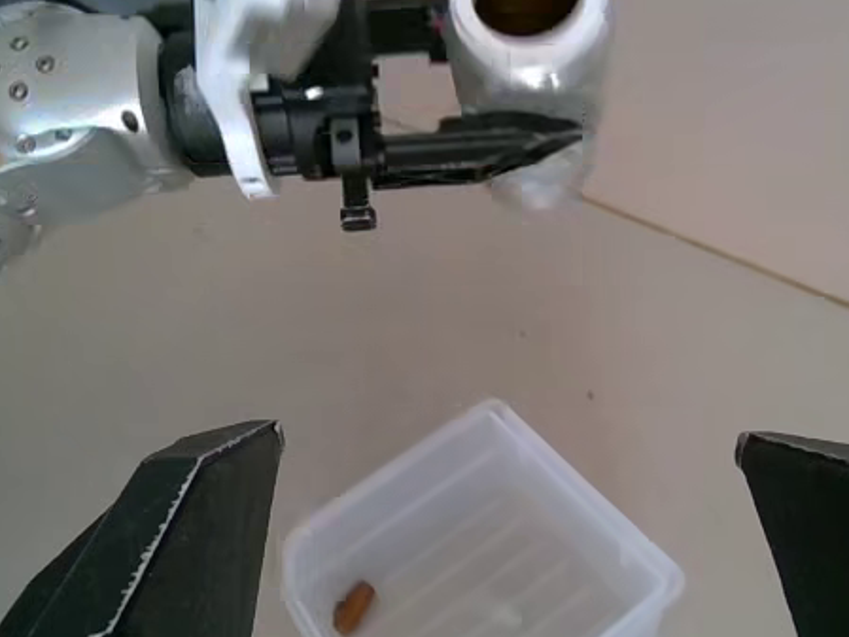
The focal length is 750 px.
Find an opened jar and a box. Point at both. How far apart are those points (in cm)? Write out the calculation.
Opened jar: at (532, 8), depth ≈ 22.4 cm
Box: at (623, 556), depth ≈ 26.9 cm
Difference in the image plane ≈ 18.0 cm
Depth difference = 26.9 - 22.4 = 4.5 cm
Straight-line distance = sqrt(difference in the image plane^2 + depth difference^2) = sqrt(18.0^2 + 4.5^2) = 18.6 cm
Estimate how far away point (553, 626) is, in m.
0.259
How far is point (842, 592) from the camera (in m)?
0.080
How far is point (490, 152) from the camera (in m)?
0.227
